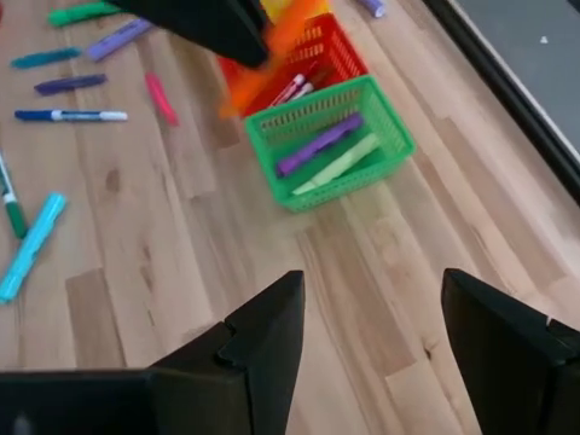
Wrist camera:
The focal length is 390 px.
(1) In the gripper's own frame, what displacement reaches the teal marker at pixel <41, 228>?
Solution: 0.331 m to the left; 0.102 m down; 0.286 m forward.
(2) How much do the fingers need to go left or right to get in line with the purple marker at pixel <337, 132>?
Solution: 0.014 m to the left.
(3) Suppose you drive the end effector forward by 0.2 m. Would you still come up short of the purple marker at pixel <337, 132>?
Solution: Yes.
